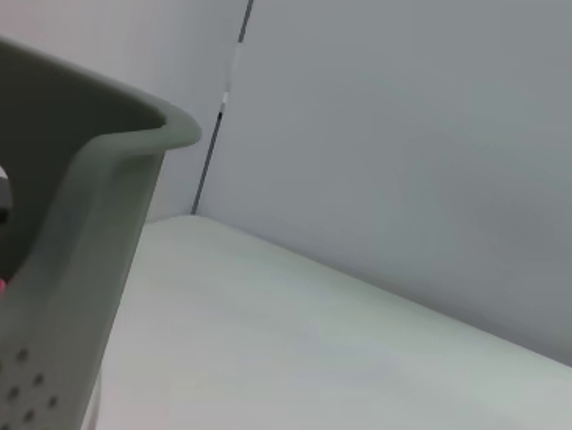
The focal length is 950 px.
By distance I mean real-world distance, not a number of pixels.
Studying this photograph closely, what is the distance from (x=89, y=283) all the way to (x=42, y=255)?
28mm

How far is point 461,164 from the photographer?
793 millimetres

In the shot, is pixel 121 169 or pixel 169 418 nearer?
pixel 121 169

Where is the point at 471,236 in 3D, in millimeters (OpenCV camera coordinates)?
(157, 19, 800)

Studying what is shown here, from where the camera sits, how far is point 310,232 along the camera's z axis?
84.0 cm

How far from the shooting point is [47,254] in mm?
210

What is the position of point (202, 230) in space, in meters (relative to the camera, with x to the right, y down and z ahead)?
(-0.072, 0.014, 0.828)

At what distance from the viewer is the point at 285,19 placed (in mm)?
818

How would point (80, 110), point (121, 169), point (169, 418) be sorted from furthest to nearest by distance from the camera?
point (169, 418) > point (80, 110) > point (121, 169)

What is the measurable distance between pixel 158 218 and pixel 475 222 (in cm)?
26.9

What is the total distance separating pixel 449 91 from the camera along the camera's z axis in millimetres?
787

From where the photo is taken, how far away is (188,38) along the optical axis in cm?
75.5

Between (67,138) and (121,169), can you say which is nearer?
(121,169)

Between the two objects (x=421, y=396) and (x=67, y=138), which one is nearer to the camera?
(x=67, y=138)

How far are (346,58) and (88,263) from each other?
1.980 feet

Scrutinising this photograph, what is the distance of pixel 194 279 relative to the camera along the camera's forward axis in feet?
2.324

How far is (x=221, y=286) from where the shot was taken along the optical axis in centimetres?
70.6

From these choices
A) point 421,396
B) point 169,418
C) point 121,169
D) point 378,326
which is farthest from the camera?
point 378,326

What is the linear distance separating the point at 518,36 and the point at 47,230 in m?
0.621

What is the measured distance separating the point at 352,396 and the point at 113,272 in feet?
1.181

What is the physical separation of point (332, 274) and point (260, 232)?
3.31 inches

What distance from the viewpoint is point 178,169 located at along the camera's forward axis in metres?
0.819

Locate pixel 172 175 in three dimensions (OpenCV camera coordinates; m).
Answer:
(-0.095, -0.033, 0.814)
